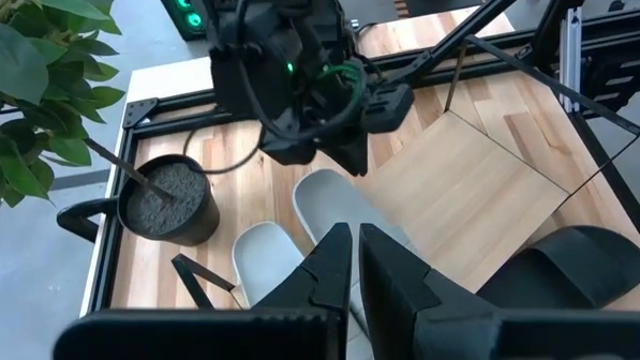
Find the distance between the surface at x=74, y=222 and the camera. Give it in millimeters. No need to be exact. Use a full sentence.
The camera sees the surface at x=74, y=222 at a depth of 551 millimeters.
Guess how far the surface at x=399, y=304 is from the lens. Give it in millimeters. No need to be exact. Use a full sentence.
From where the picture was taken, the surface at x=399, y=304 is about 65 millimeters away.
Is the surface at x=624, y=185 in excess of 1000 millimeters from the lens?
nope
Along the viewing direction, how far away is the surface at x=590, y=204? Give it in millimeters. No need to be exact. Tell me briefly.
The depth at the surface at x=590, y=204 is 473 millimeters.
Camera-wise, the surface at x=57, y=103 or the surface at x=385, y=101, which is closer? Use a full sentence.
In the depth comparison of the surface at x=57, y=103 and the surface at x=385, y=101, the closer one is the surface at x=57, y=103.
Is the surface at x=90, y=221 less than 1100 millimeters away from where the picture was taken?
yep
